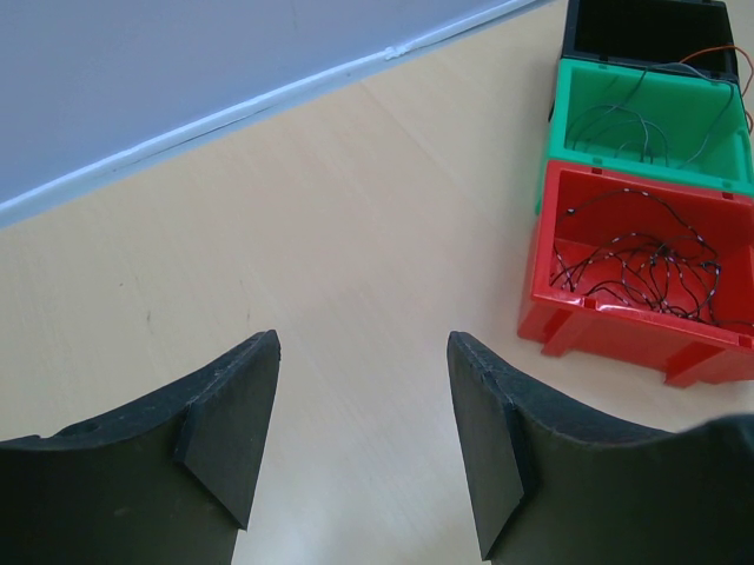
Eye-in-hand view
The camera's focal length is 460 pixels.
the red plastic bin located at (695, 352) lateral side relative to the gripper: right
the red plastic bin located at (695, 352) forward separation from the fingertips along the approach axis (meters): 0.069
